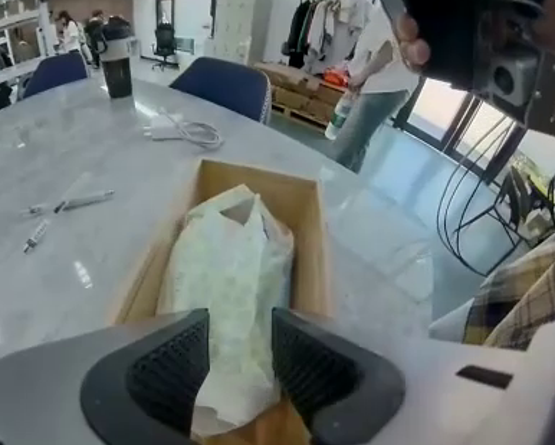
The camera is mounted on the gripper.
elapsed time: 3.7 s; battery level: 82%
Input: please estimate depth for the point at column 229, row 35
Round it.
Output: 281 cm
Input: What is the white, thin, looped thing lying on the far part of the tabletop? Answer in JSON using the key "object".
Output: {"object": "a coiled cable"}
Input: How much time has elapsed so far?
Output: The elapsed time is 3.7 s.
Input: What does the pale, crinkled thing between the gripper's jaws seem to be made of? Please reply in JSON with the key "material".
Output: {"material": "thin plastic"}
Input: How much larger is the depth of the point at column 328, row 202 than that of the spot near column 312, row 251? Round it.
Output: 15 cm
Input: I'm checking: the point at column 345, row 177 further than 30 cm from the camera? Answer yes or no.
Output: Yes
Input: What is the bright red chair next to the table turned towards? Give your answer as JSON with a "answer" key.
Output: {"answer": "There is no bright red chair by the table; the chairs beside it are dark blue."}
